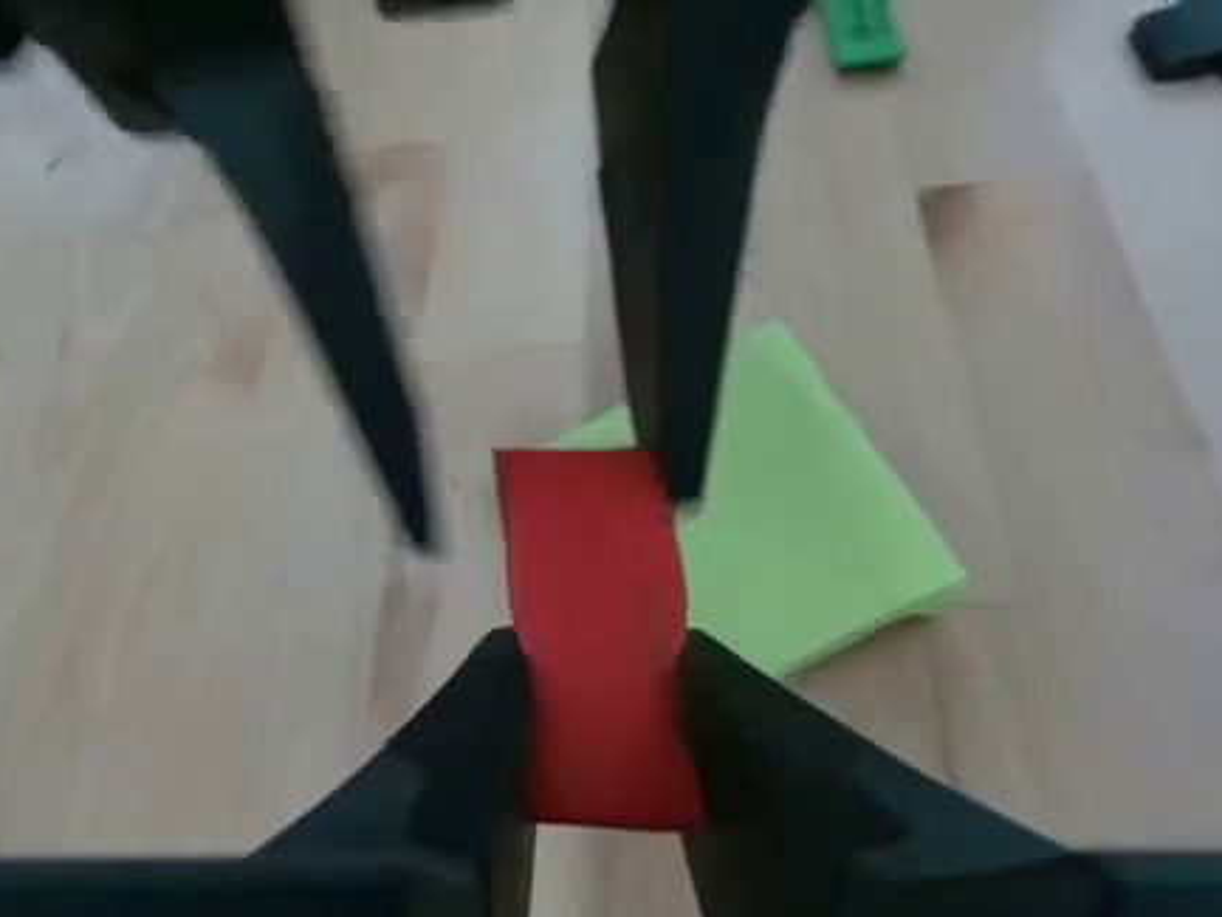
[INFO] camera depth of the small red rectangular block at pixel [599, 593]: 10 centimeters.
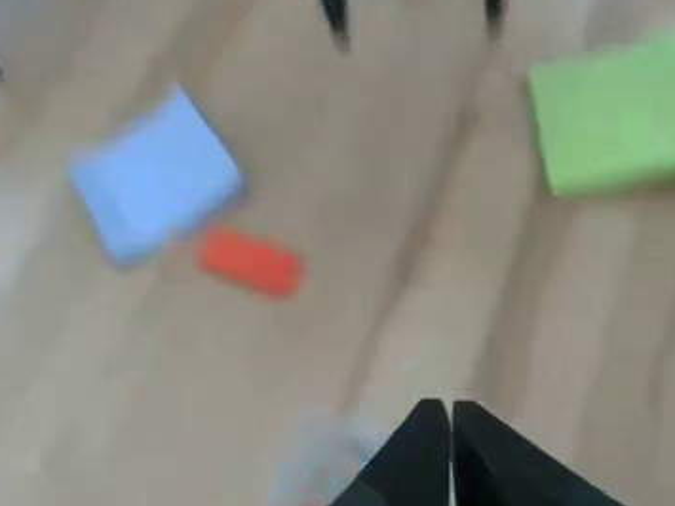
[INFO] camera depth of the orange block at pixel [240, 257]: 29 centimeters.
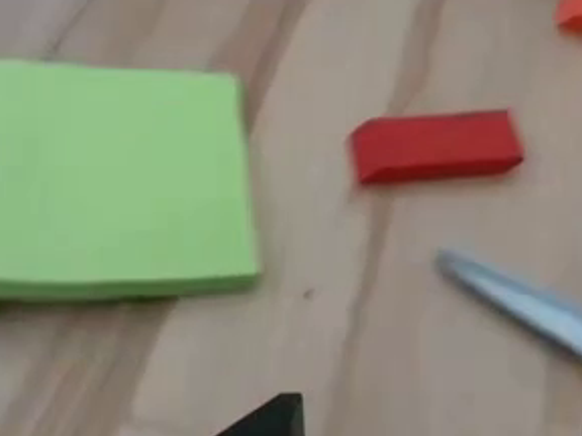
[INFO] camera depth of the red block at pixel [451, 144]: 19 centimeters.
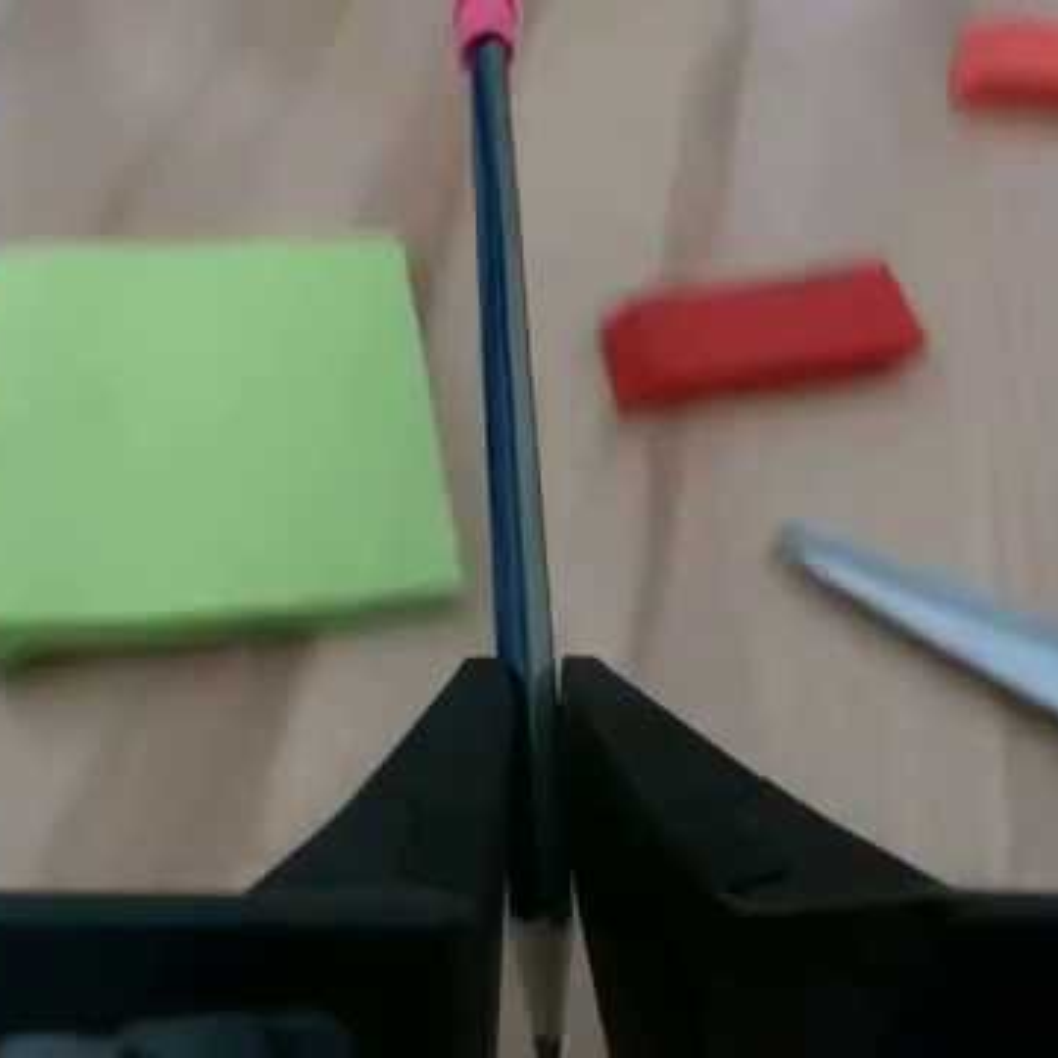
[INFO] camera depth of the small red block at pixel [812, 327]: 15 centimeters.
